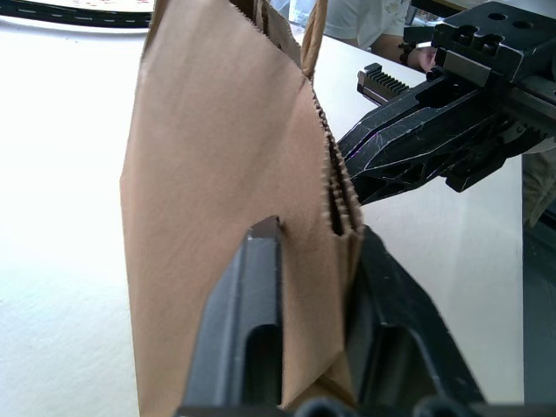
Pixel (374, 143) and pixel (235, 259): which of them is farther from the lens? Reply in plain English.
Pixel (374, 143) is further.

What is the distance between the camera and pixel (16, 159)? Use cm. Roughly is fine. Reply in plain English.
I'd say 24 centimetres.

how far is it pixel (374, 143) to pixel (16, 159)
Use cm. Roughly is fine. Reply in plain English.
Just about 25 centimetres.

